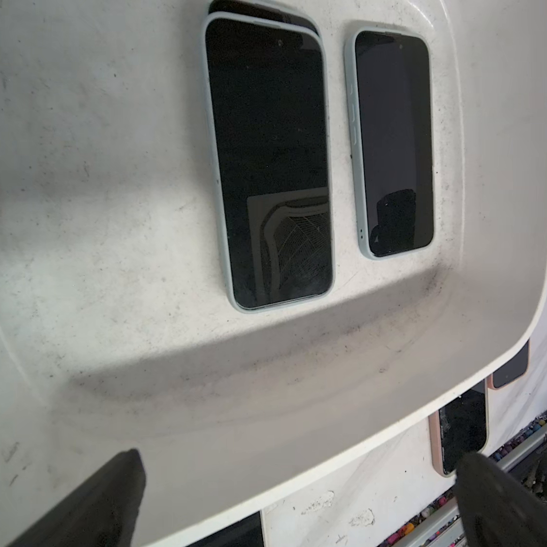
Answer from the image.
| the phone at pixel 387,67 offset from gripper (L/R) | 6.0 cm to the right |
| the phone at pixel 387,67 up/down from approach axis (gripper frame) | 11.4 cm up |
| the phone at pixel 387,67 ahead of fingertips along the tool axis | 21.6 cm |
